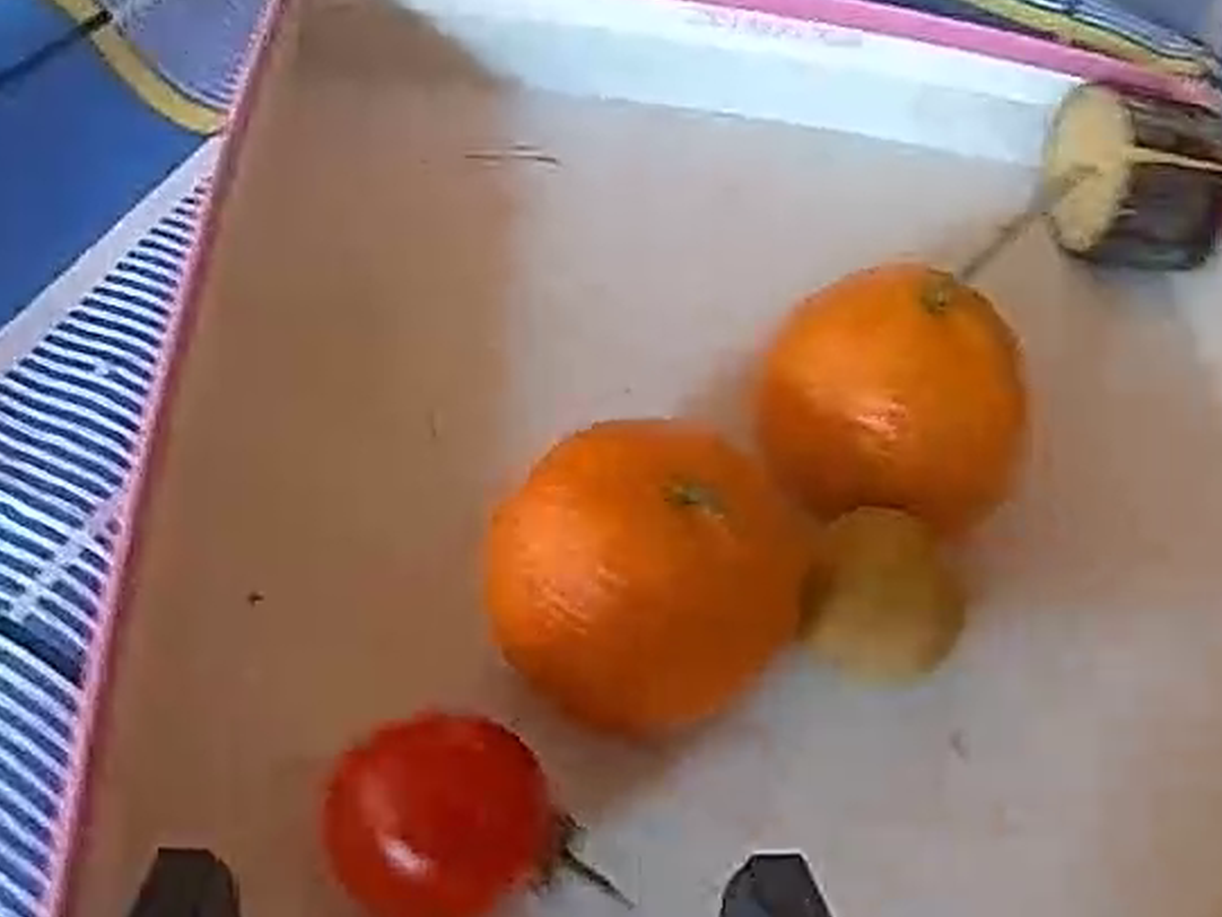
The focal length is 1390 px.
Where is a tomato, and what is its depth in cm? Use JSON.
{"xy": [441, 825], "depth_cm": 14.8}
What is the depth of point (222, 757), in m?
0.170
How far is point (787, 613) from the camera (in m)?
0.168
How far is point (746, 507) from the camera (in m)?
0.162
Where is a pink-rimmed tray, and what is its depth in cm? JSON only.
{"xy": [260, 125], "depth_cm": 21.9}
